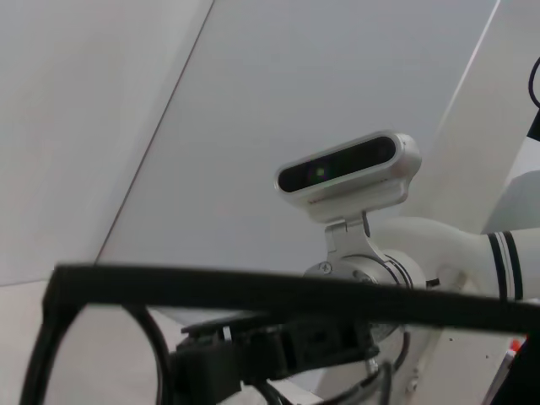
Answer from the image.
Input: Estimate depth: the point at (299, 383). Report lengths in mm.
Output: Roughly 758 millimeters from the viewpoint.
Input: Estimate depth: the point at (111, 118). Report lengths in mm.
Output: Roughly 666 millimeters from the viewpoint.
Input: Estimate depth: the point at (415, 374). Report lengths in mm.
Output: Roughly 1807 millimeters from the viewpoint.
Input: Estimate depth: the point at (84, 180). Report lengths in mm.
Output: Roughly 674 millimeters from the viewpoint.
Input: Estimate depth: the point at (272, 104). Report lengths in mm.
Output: Roughly 764 millimeters from the viewpoint.
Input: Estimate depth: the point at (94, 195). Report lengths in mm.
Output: Roughly 712 millimeters from the viewpoint.
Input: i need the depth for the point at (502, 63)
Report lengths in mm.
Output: Maybe 1819 millimeters.
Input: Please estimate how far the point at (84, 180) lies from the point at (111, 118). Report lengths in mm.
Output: Approximately 89 millimeters.
